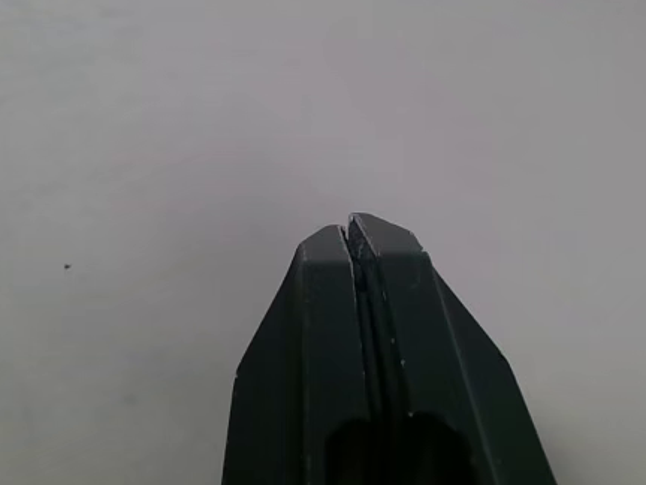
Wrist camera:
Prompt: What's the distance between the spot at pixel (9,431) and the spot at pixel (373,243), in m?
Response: Estimated: 0.109 m.

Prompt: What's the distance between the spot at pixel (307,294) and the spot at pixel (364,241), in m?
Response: Estimated: 0.014 m.

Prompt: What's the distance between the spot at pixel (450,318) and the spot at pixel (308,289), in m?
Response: Estimated: 0.017 m.

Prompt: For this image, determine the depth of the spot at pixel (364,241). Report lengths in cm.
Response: It's roughly 8.2 cm from the lens.

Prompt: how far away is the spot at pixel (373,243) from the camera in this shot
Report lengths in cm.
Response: Roughly 7.9 cm from the viewpoint.

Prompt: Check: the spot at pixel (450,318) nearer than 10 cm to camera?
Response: yes

